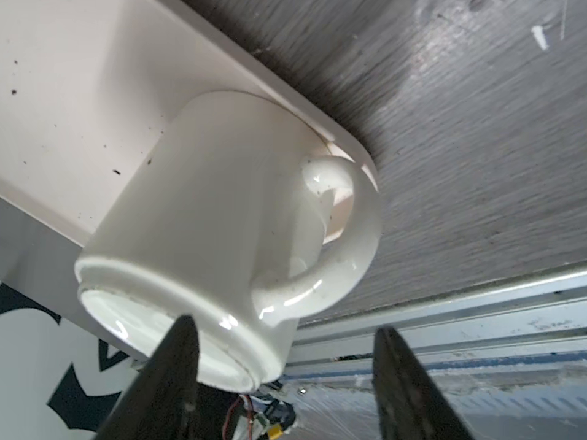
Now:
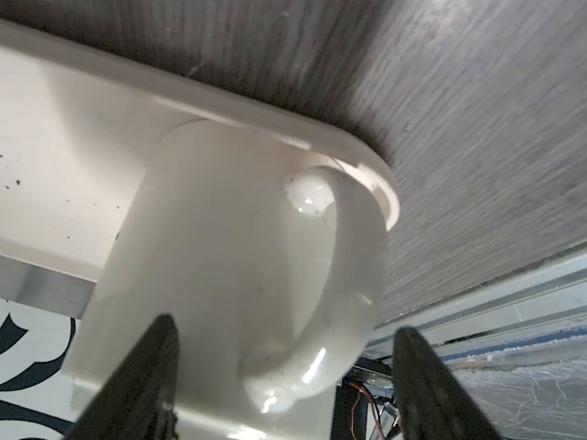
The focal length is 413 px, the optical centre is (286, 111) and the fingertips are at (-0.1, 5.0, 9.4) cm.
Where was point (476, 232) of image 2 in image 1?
[412, 254]
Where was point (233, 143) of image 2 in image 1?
[267, 117]
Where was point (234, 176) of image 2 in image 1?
[261, 145]
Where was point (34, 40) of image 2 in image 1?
out of view
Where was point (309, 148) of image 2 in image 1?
[332, 141]
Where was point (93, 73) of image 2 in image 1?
[184, 20]
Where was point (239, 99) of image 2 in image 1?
[287, 85]
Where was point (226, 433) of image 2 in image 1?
[219, 321]
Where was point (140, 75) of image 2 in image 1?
[221, 37]
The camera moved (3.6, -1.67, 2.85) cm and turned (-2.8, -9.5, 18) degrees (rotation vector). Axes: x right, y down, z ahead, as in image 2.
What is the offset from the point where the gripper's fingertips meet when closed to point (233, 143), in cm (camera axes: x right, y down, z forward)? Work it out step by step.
Same point in image 1: (267, 117)
Lens distortion: small
Without the rotation = (267, 117) rotated by (2.8, 9.5, -18) degrees = (334, 92)
Shift in x = 334 - 233 = 101 px
Pixels from centre = 334 - 286 = 48 px
Depth = (focal length · move right - pixels from centre · move ahead) / shift = (413 · 3.6 - 48 · 2.85) / 101 = (1486.8 - 136.8) / 101 = 1350 / 101 = 13.4 cm
Right of the camera = (x - centre x) · depth / focal length = (233 - 286) · 13.4 / 413 = -1.7 cm
Down from the camera = (y - centre y) · depth / focal length = (143 - 111) · 13.4 / 413 = 1.0 cm
From the fingertips = (right, down, depth) - fingertips = (-1.7, 1.0, 13.4) - (-0.1, 5.0, 9.4) = (-1.6, -4.0, 4.0) cm
Between the fingers? no
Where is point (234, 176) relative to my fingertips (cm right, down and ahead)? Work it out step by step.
Same point in image 1: (261, 145)
Lens distortion: small
Without the rotation = (261, 145) rotated by (2.8, 9.5, -18) degrees = (337, 121)
Shift in x = 337 - 234 = 103 px
Pixels from centre = 337 - 286 = 51 px
Depth = (focal length · move right - pixels from centre · move ahead) / shift = (413 · 3.6 - 51 · 2.85) / 103 = (1486.8 - 145.35) / 103 = 1341.45 / 103 = 13.0 cm
Right of the camera ≈ -1.6 cm
Down from the camera ≈ 1.9 cm
From the fingertips = (right, down, depth) - fingertips = (-1.6, 1.9, 13.0) - (-0.1, 5.0, 9.4) = (-1.5, -3.1, 3.6) cm
Between the fingers? no
